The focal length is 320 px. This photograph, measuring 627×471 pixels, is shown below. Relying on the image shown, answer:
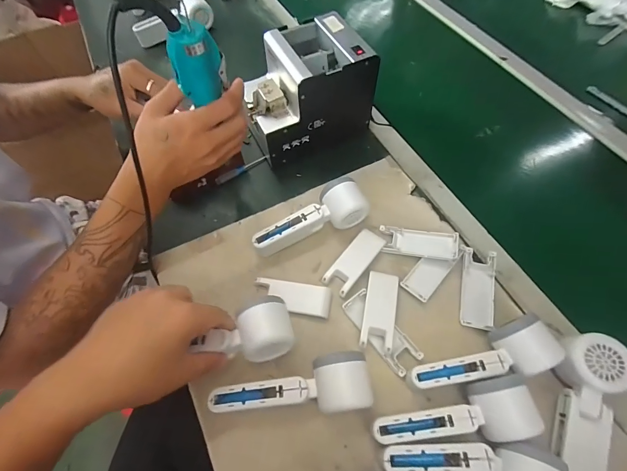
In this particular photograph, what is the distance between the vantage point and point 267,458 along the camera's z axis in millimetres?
337

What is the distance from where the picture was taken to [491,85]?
2.224 feet

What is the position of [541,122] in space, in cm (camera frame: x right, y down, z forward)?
(45.5, -22.4, 63.8)

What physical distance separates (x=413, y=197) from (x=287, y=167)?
0.672ft

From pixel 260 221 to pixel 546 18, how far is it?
897 mm

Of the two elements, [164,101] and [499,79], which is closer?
[164,101]

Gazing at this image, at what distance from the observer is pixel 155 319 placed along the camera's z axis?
0.265m

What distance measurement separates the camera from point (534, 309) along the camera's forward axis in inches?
15.99

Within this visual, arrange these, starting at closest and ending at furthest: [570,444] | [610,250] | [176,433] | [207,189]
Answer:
[570,444] < [176,433] < [207,189] < [610,250]

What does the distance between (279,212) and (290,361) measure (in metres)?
0.210

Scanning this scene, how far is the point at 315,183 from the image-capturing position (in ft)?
1.747

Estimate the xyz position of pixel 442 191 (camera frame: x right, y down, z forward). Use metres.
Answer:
(0.202, -0.069, 0.500)

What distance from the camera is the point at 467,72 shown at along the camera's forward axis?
27.78 inches

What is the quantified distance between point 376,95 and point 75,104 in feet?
2.061

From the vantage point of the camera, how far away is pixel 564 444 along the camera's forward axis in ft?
1.046

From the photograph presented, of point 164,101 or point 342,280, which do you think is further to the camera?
point 342,280

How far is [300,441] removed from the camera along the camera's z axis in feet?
1.117

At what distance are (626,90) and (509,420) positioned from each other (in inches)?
31.92

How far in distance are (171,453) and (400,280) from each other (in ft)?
1.143

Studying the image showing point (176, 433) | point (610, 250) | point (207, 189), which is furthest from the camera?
point (610, 250)

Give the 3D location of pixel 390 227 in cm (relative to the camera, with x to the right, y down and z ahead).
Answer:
(11.2, -1.1, 46.1)

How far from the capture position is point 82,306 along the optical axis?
0.362 m

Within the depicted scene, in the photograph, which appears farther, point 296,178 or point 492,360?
point 296,178
